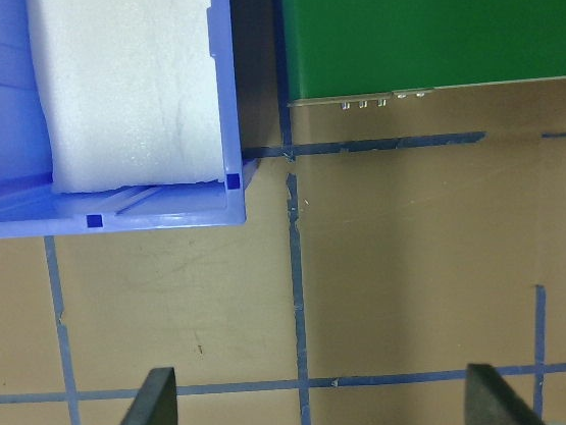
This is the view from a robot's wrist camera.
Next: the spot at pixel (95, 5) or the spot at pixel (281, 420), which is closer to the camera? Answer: Looks like the spot at pixel (95, 5).
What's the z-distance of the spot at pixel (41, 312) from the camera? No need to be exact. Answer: It's 19 inches away.
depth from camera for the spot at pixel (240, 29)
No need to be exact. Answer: 17 inches or so.
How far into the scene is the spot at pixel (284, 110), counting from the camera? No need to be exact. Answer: Around 17 inches.
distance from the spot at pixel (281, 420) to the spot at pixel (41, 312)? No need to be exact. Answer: Best guess: 11 inches.
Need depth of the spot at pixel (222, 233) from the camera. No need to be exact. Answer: Estimated at 18 inches.
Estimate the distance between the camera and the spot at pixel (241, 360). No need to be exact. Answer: Depth: 19 inches.
